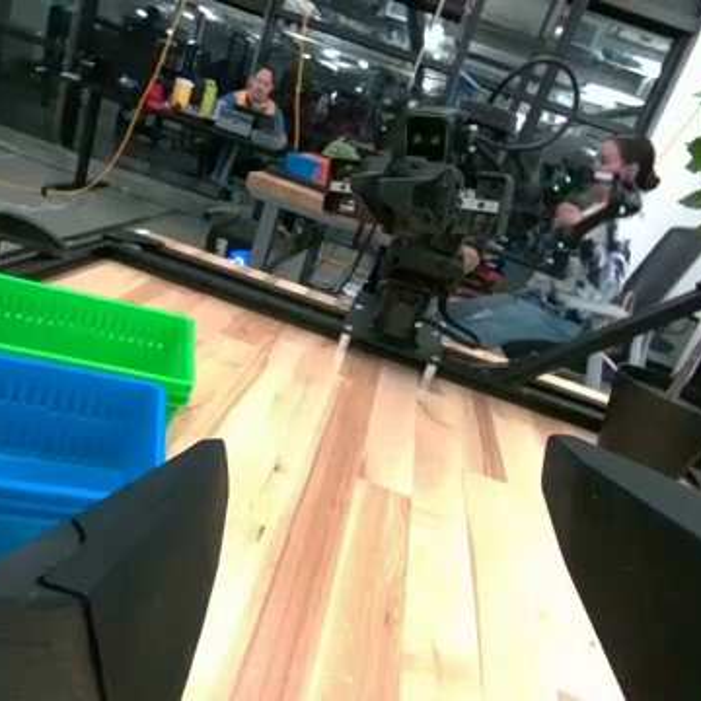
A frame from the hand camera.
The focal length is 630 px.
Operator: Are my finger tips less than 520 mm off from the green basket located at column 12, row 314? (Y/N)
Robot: Y
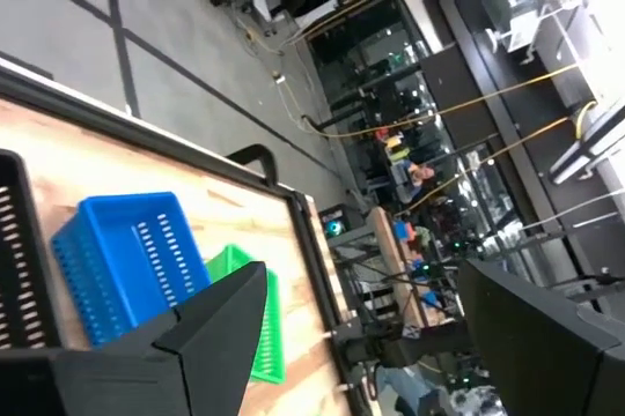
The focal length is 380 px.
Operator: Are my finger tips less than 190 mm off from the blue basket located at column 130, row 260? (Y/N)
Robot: N
